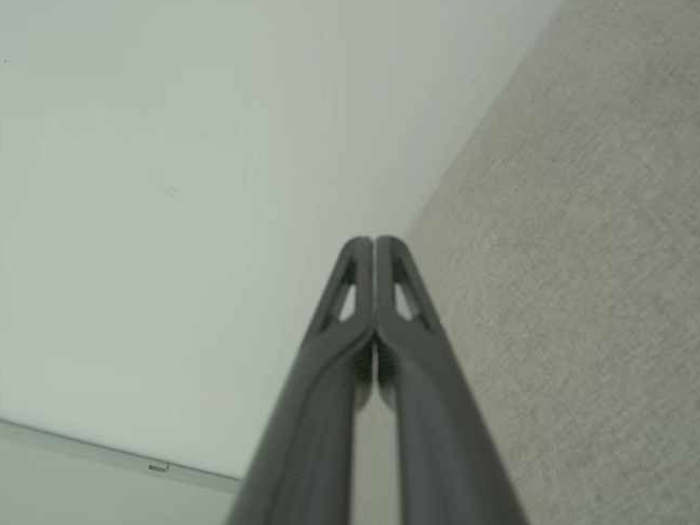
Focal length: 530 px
- How much distance separates the camera from the surface at (x=675, y=500)? (in cm) Number only.
= 16.9
- Range to the surface at (x=97, y=442)? (in cm) Number only.
= 108.4
- Quick one: depth of the surface at (x=317, y=47)? (in cm) Number only.
= 58.3
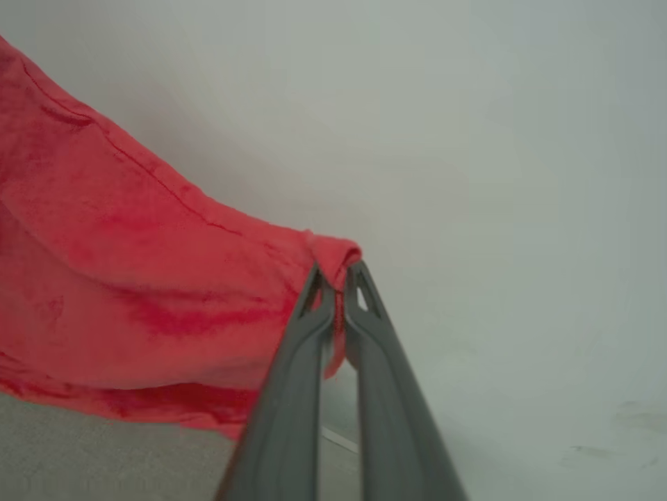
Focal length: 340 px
- How much distance separates the camera from the surface at (x=118, y=44)? (in cm) Number only.
= 25.2
- Range to the surface at (x=461, y=183)? (in cm) Number only.
= 24.3
- Quick one: depth of the surface at (x=528, y=311)? (in cm) Number only.
= 29.0
